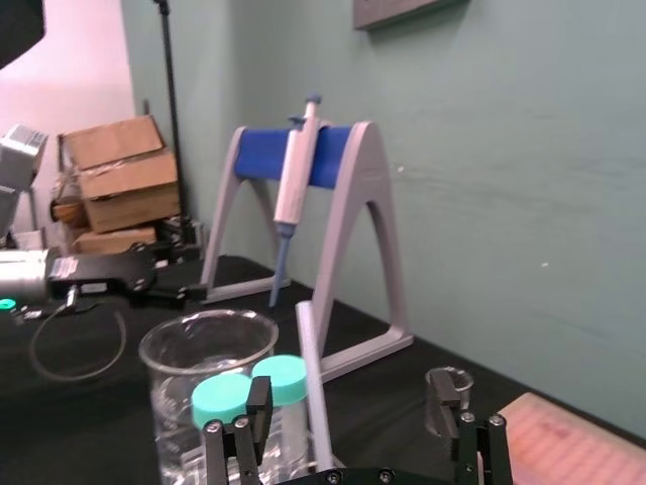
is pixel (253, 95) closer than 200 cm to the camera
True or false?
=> true
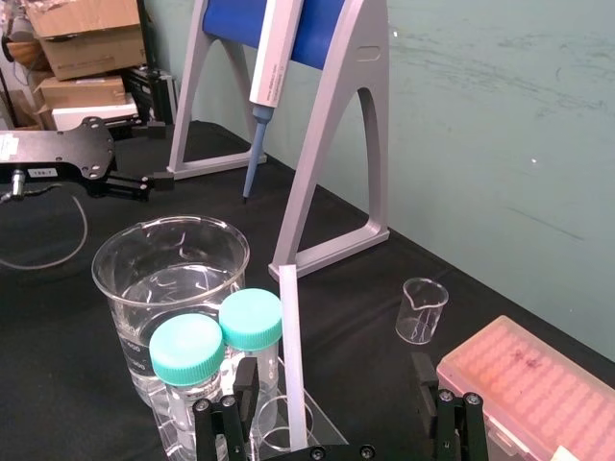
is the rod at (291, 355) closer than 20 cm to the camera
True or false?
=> true
